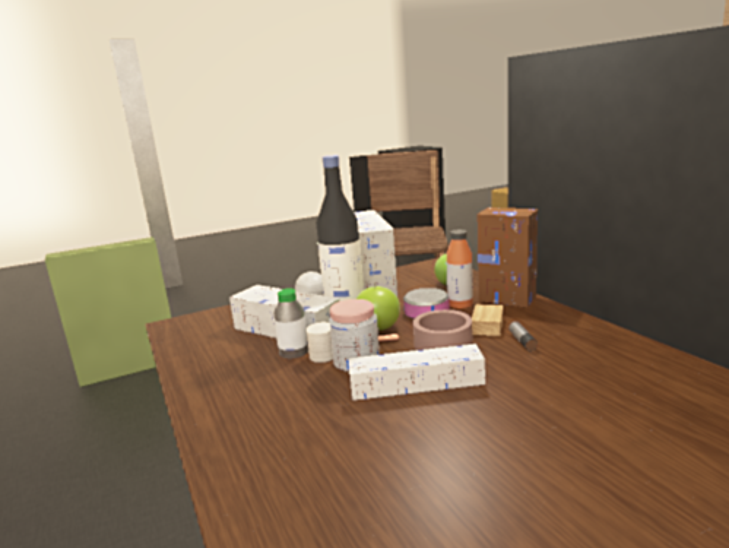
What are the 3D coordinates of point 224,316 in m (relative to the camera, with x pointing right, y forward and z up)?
(-0.278, 1.093, -0.085)

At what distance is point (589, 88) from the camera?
1.11 m

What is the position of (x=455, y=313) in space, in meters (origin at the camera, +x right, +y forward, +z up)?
(0.149, 0.883, -0.065)

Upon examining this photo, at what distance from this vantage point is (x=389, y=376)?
738 mm

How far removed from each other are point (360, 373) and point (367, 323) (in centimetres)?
9.1

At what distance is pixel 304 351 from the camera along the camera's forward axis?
2.928 feet

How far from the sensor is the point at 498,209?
1018mm

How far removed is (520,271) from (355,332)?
14.49 inches

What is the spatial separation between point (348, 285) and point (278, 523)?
19.73 inches

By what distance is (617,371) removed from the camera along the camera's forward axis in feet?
2.46

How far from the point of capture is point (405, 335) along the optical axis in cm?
93.2

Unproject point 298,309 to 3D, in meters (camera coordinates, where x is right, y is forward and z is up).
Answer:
(-0.105, 0.874, -0.056)

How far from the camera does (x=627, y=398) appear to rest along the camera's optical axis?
68.6 centimetres

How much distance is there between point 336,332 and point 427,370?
0.492 ft

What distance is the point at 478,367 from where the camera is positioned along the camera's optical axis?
743 millimetres

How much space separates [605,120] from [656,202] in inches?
8.00

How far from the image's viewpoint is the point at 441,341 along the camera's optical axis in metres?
0.82
